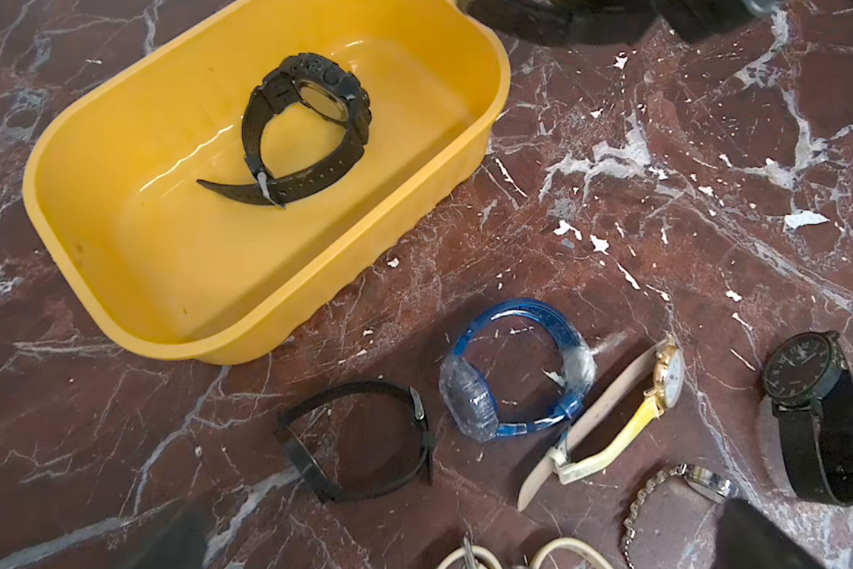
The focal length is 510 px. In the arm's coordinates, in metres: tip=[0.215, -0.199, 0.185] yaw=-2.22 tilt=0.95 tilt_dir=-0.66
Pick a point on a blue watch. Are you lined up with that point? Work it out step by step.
Blue watch: at (515, 369)
Spot straight below the gripper: (459, 527)
Offset right in the image ≈ 0.031 m
Offset up in the image ≈ 0.073 m
Image right, in the arm's axes = (cos(yaw), sin(yaw)) = (cos(-2.22), sin(-2.22)) = (-0.605, -0.797)
Image up, in the arm's axes = (-sin(yaw), cos(yaw)) = (0.797, -0.605)
Move = offset right · image right + offset up · image up = 0.031 · (-0.605, -0.797) + 0.073 · (0.797, -0.605) = (0.039, -0.069) m
Goal = tip + move = (0.215, -0.199) + (0.039, -0.069) = (0.254, -0.268) m
Length of the move = √(0.039² + (-0.069)²) = 0.079 m
Lined up (within 0.02 m)? 0.079 ≥ 0.02, so no
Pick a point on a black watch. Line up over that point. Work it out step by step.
Black watch: at (815, 417)
Spot straight below the gripper: (459, 527)
Offset right in the image ≈ 0.173 m
Offset up in the image ≈ 0.043 m
Image right, in the arm's axes = (cos(yaw), sin(yaw)) = (cos(-2.22), sin(-2.22)) = (-0.605, -0.797)
Image up, in the arm's axes = (-sin(yaw), cos(yaw)) = (0.797, -0.605)
Move = offset right · image right + offset up · image up = 0.173 · (-0.605, -0.797) + 0.043 · (0.797, -0.605) = (-0.070, -0.164) m
Goal = tip + move = (0.215, -0.199) + (-0.070, -0.164) = (0.145, -0.363) m
Length of the move = √((-0.070)² + (-0.164)²) = 0.178 m
Lined up to begin with (within 0.02 m)? 0.178 ≥ 0.02, so no
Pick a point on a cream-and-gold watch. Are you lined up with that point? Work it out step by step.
Cream-and-gold watch: at (629, 417)
Spot straight below the gripper: (459, 527)
Offset right in the image ≈ 0.092 m
Offset up in the image ≈ 0.048 m
Image right, in the arm's axes = (cos(yaw), sin(yaw)) = (cos(-2.22), sin(-2.22)) = (-0.605, -0.797)
Image up, in the arm's axes = (-sin(yaw), cos(yaw)) = (0.797, -0.605)
Move = offset right · image right + offset up · image up = 0.092 · (-0.605, -0.797) + 0.048 · (0.797, -0.605) = (-0.017, -0.102) m
Goal = tip + move = (0.215, -0.199) + (-0.017, -0.102) = (0.198, -0.301) m
Length of the move = √((-0.017)² + (-0.102)²) = 0.103 m
Lined up (within 0.02 m)? 0.103 ≥ 0.02, so no
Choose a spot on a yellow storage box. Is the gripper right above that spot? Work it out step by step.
Yellow storage box: at (94, 117)
Spot straight below the gripper: (459, 527)
Offset right in the image ≈ -0.201 m
Offset up in the image ≈ 0.187 m
Image right, in the arm's axes = (cos(yaw), sin(yaw)) = (cos(-2.22), sin(-2.22)) = (-0.605, -0.797)
Image up, in the arm's axes = (-sin(yaw), cos(yaw)) = (0.797, -0.605)
Move = offset right · image right + offset up · image up = -0.201 · (-0.605, -0.797) + 0.187 · (0.797, -0.605) = (0.271, 0.047) m
Goal = tip + move = (0.215, -0.199) + (0.271, 0.047) = (0.486, -0.152) m
Length of the move = √(0.271² + 0.047²) = 0.275 m
Lined up (within 0.02 m)? 0.275 ≥ 0.02, so no
